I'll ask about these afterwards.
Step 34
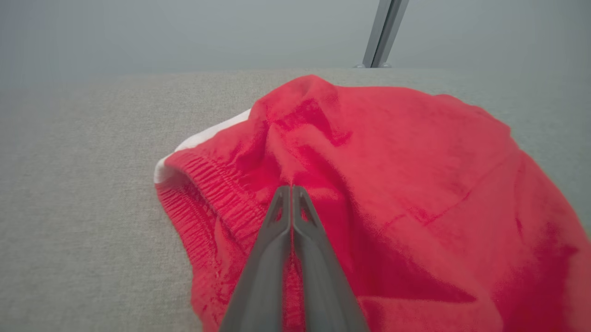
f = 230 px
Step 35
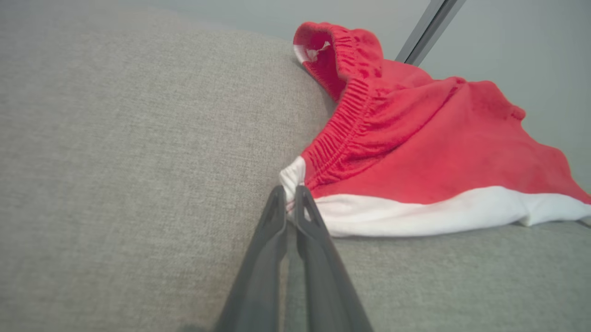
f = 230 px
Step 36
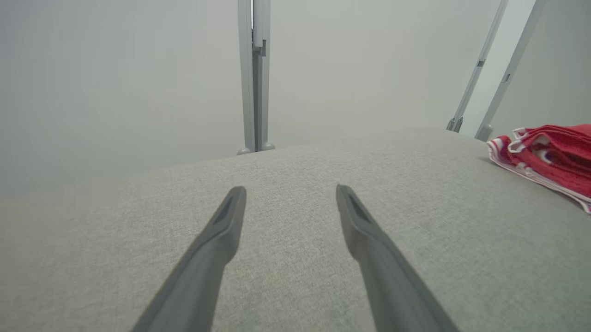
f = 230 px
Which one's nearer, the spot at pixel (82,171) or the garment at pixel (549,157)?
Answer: garment at pixel (549,157)
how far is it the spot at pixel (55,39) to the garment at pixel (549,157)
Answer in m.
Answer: 0.733
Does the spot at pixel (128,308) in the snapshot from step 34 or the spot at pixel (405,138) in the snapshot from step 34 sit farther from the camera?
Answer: spot at pixel (405,138) in the snapshot from step 34
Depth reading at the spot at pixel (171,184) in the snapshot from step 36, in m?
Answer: 0.244
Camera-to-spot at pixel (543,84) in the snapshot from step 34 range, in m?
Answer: 0.314
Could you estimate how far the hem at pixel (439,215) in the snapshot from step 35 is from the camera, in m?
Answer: 0.120
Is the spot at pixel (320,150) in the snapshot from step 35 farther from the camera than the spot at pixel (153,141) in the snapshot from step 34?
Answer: No
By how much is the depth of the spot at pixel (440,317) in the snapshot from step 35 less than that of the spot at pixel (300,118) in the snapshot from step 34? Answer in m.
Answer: 0.056
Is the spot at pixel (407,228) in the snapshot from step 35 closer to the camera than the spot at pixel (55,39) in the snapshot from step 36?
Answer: Yes
